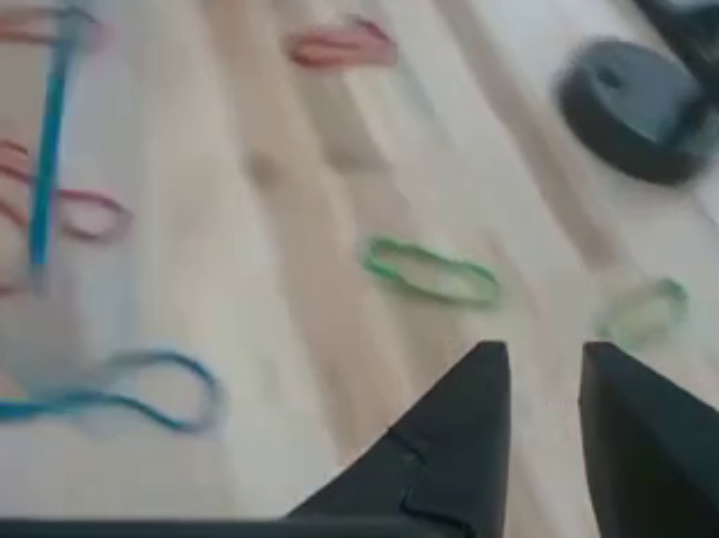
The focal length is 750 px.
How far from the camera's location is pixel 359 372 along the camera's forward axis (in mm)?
344

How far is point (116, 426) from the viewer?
30.5 cm

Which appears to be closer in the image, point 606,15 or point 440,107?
point 440,107

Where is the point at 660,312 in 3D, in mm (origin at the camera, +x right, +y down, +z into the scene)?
(175, 26, 418)

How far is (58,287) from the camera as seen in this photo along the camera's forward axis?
1.099ft

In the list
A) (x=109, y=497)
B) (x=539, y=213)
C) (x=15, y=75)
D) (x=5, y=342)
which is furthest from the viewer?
(x=539, y=213)

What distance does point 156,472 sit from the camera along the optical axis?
29.7cm

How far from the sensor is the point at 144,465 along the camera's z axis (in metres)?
0.298

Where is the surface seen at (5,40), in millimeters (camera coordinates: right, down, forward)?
(-181, -119, 416)

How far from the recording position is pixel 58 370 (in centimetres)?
31.3

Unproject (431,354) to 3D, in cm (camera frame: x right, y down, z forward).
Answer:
(3.5, 4.1, 36.0)

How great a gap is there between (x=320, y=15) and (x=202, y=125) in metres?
0.144

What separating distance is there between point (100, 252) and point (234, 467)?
116mm

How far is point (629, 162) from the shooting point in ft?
1.591

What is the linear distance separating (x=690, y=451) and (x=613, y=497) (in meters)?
0.020

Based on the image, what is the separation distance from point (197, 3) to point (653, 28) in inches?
15.65

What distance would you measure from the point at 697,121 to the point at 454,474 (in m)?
0.503

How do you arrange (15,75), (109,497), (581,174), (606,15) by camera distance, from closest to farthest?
(109,497) < (15,75) < (581,174) < (606,15)

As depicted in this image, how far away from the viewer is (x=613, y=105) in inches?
19.09

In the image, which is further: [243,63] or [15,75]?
[243,63]

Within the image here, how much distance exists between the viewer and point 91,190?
0.370m

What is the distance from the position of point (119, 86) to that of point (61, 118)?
3.8cm

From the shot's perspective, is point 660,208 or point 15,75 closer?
point 15,75
